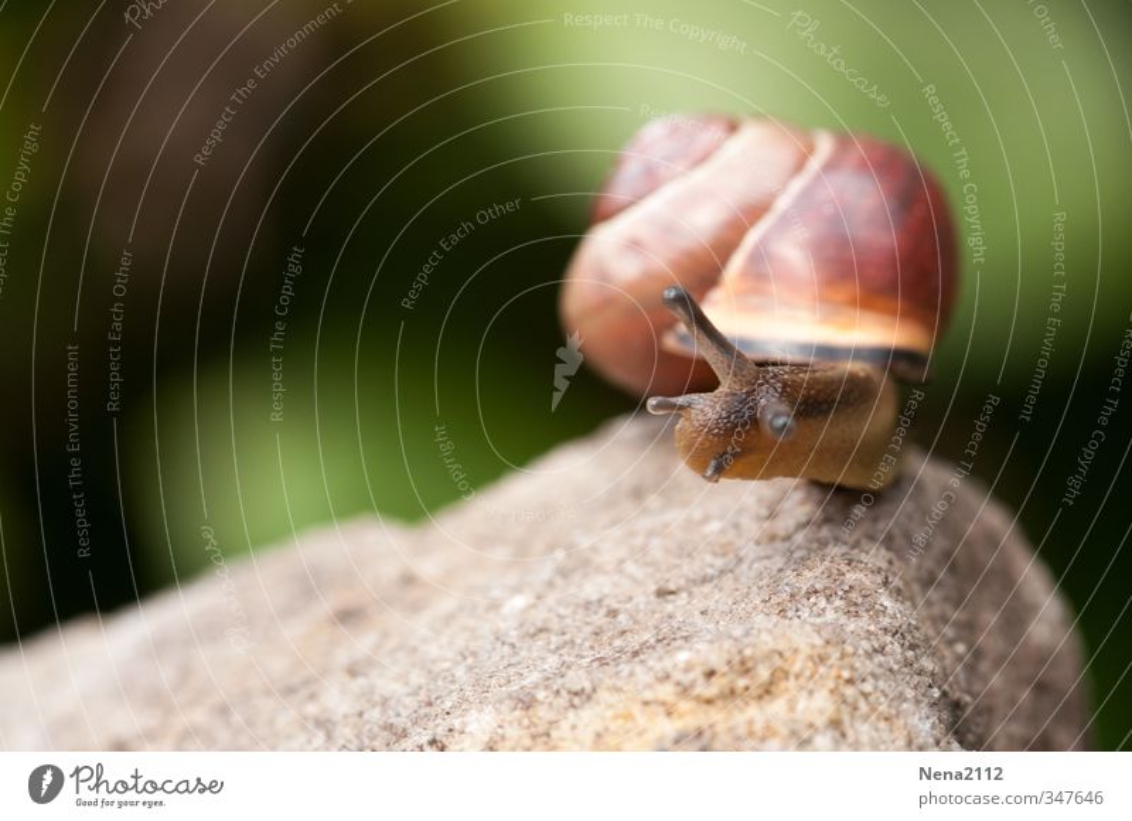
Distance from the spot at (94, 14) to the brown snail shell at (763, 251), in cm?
5.3 cm
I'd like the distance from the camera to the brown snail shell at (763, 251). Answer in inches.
2.9 in
